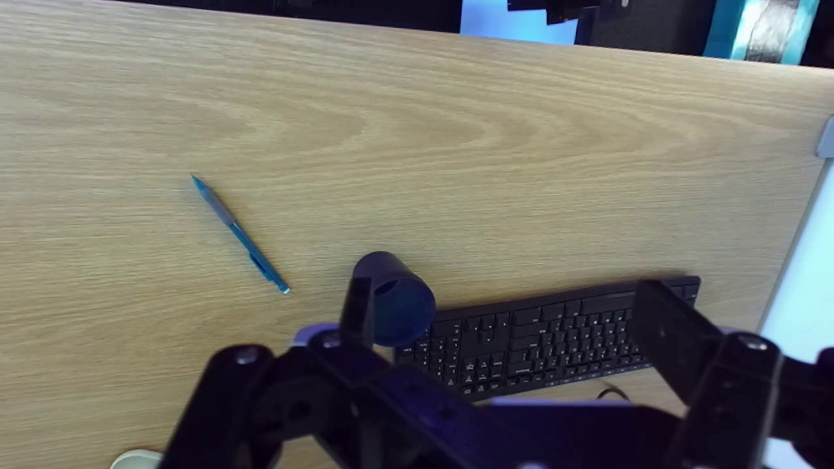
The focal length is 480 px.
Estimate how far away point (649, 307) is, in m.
0.152
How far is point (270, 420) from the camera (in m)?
0.111
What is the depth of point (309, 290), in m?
0.500
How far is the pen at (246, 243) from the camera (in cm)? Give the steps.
True size ≈ 14.3 cm
Opposite edges: (193, 175), (285, 293)
Size in pixels = √((285 - 193)² + (293 - 175)²) = 150 px
Depth = focal length × true size / size in pixels = 480 × 14.3 / 150 = 45.8 cm
